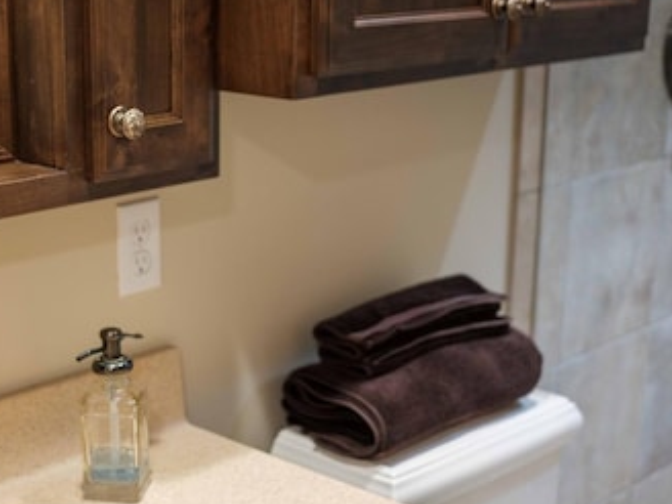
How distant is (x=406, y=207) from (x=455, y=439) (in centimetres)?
39

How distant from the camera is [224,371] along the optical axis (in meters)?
1.86

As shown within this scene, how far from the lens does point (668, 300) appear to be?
278 cm

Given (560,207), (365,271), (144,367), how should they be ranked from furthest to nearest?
(560,207) → (365,271) → (144,367)

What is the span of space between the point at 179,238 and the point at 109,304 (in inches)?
5.2

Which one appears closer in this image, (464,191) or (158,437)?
(158,437)

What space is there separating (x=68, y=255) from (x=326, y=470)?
0.46 meters

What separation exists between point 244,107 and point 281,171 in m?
0.12

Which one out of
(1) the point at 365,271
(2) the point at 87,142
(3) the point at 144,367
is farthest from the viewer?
(1) the point at 365,271

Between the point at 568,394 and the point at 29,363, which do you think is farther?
the point at 568,394

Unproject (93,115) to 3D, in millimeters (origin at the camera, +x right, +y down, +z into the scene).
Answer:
(-258, -145, 1431)

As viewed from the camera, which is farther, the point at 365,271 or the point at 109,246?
the point at 365,271

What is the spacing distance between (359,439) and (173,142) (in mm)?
508

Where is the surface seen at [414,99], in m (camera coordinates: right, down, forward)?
(0.12, -0.23, 2.05)

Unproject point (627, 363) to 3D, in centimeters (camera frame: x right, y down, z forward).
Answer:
(57, 22, 269)

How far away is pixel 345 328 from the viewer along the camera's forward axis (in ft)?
6.09

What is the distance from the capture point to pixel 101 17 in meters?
1.42

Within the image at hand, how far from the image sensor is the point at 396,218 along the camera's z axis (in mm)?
2069

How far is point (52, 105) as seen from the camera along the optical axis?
1.43 metres

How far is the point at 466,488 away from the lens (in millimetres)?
1858

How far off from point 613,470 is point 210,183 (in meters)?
1.28

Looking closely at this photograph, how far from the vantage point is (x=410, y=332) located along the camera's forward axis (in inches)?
74.2

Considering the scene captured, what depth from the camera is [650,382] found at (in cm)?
277
